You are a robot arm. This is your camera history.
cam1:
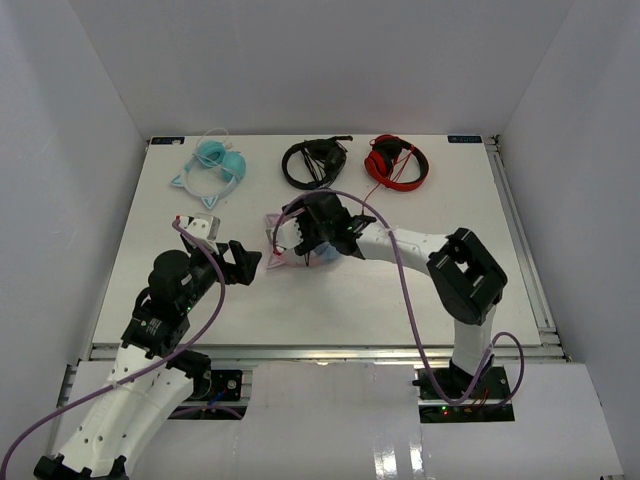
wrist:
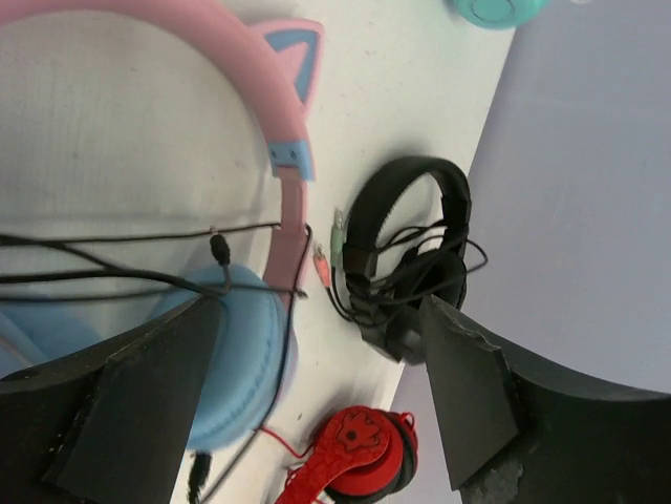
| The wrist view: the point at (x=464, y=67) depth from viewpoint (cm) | 39.9 |
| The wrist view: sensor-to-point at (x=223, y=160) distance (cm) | 22.1 |
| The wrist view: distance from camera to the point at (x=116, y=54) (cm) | 16.4 |
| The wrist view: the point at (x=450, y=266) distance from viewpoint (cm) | 40.2 |
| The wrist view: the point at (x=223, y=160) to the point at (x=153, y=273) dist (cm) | 6.9 |
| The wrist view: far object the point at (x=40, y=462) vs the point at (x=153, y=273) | point at (x=153, y=273) |
